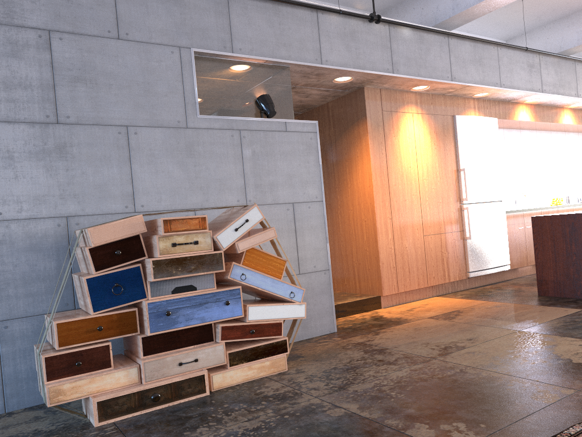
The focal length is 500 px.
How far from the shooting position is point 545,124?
28.0ft

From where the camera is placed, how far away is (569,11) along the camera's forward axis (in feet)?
25.0

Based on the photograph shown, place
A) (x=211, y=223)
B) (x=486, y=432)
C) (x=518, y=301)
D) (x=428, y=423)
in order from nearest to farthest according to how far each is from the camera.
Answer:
(x=486, y=432), (x=428, y=423), (x=211, y=223), (x=518, y=301)

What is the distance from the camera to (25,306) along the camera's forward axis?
3.58 metres

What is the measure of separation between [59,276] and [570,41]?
7875 millimetres

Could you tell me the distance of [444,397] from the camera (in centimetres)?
302

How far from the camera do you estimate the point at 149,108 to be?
414 cm

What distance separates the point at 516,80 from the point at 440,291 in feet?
10.3

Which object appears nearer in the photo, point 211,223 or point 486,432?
point 486,432

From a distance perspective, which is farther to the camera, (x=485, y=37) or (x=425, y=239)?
(x=485, y=37)

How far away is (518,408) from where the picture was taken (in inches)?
108

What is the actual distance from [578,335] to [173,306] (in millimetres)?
3230

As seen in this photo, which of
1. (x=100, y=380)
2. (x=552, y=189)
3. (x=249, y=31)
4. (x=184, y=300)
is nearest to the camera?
(x=100, y=380)

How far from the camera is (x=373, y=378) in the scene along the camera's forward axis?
3.50 metres

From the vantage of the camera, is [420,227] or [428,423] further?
[420,227]

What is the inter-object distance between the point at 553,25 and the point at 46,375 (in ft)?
27.7

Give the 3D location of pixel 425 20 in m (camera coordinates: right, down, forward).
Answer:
(1.46, -2.68, 6.46)

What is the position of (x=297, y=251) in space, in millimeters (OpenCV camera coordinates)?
(-145, 211, 4899)

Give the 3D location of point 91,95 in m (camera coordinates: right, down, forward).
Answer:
(-1.71, -1.03, 3.90)

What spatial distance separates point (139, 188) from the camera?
13.4 feet

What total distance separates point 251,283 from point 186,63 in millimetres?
2016

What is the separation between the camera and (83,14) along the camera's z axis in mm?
3888

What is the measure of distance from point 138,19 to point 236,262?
2.15m
